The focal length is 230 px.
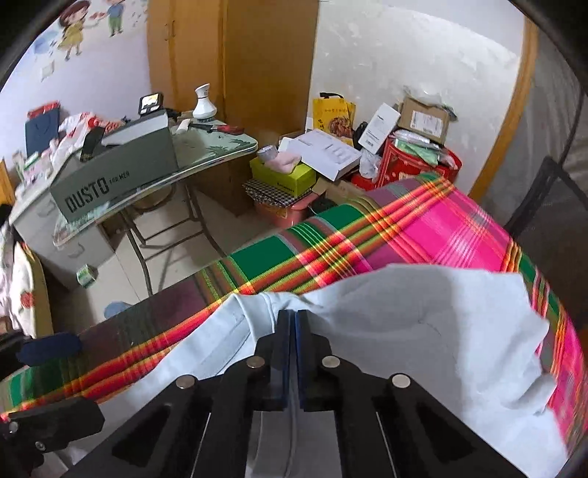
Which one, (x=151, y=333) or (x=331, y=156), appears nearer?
(x=151, y=333)

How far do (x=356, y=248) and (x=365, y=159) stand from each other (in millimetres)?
861

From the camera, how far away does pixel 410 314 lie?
0.134 metres

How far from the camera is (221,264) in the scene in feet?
0.484

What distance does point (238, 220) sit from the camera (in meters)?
1.143

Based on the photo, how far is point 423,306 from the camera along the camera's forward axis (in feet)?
0.453

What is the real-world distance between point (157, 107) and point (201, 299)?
743mm

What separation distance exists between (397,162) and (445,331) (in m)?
0.749

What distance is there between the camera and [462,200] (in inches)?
9.71

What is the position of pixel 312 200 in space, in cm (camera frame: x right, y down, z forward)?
(9.0, -25.5, 97.3)

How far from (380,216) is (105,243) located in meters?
1.282

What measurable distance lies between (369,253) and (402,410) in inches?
5.01

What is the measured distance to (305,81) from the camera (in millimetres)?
886

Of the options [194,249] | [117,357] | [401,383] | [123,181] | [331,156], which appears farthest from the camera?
[194,249]

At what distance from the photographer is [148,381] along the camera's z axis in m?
0.092

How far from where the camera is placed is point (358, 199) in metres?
0.206

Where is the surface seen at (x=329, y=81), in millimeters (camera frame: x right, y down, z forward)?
(184, -881, 862)

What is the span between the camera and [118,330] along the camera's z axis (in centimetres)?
10.9

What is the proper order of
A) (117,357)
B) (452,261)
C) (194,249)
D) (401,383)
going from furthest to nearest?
(194,249), (452,261), (117,357), (401,383)

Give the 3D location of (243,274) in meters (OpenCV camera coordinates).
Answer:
(-0.031, 0.010, 0.143)

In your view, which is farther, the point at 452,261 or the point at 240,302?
the point at 452,261

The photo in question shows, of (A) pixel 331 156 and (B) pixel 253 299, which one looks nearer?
(B) pixel 253 299

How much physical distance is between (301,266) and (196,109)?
76.6 centimetres
